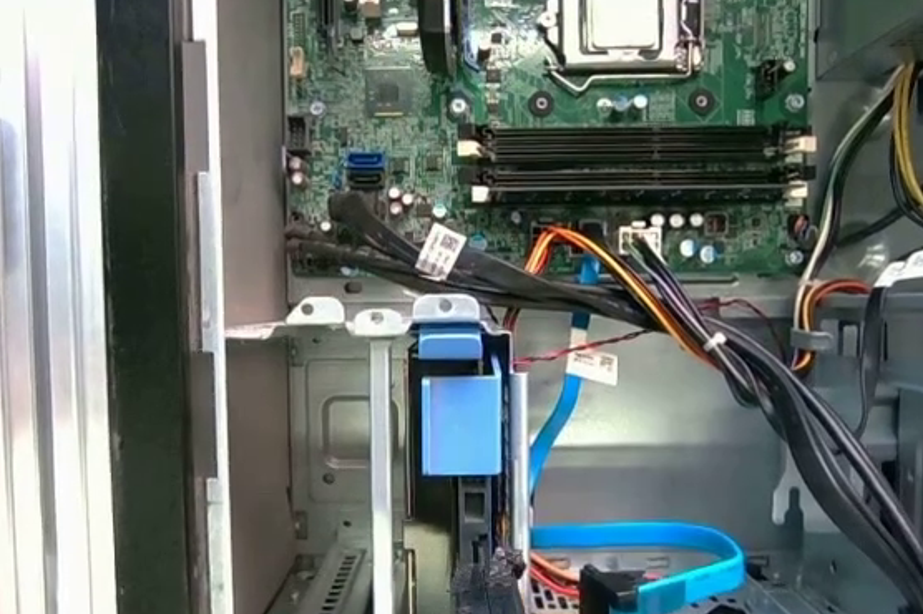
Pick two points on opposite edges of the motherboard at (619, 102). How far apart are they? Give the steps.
True size ≈ 24.1 cm
Edge pixels: (288, 102), (805, 102)
Size in the image = 805 − 288 = 517 px
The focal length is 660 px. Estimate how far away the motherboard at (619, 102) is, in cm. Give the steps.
Distance = focal length × true size ÷ size in the image = 660 × 24.1 ÷ 517 = 30.8 cm
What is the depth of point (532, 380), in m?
0.325
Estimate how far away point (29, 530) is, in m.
0.340
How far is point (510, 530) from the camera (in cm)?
18.4
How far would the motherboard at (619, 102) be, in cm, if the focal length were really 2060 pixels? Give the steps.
Distance = focal length × true size ÷ size in the image = 2060 × 24.1 ÷ 517 = 96.0 cm
